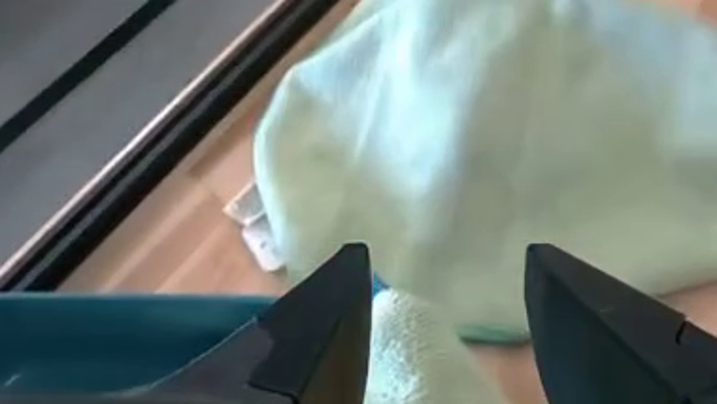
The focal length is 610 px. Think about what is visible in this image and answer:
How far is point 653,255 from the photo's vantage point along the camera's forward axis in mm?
320

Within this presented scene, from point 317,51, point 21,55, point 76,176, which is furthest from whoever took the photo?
point 21,55

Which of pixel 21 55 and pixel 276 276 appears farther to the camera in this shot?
pixel 21 55

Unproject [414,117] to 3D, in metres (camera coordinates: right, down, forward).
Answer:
(0.032, -0.049, 0.350)

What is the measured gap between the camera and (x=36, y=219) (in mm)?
1414

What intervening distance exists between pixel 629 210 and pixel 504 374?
11.2 cm

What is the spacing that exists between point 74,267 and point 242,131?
13.1 centimetres

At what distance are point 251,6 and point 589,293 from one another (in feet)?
5.352

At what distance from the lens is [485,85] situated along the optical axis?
336mm

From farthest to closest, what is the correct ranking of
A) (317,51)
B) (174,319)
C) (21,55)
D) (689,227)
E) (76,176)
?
(21,55), (76,176), (317,51), (689,227), (174,319)

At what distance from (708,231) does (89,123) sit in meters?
1.485

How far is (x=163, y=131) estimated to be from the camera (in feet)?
1.307

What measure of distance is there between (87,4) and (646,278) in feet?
5.801

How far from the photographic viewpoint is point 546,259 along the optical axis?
98 mm

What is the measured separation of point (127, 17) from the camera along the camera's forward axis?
5.452ft

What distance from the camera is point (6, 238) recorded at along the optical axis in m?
1.407

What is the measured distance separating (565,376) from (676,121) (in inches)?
11.29

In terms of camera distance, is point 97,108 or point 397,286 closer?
point 397,286

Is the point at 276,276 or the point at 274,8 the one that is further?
the point at 274,8

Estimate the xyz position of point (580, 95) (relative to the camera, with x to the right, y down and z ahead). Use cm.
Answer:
(12.7, -6.1, 33.9)

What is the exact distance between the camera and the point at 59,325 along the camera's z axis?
0.297m

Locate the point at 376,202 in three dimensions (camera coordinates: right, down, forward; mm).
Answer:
(11, 0, 355)

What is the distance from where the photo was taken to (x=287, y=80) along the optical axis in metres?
0.395
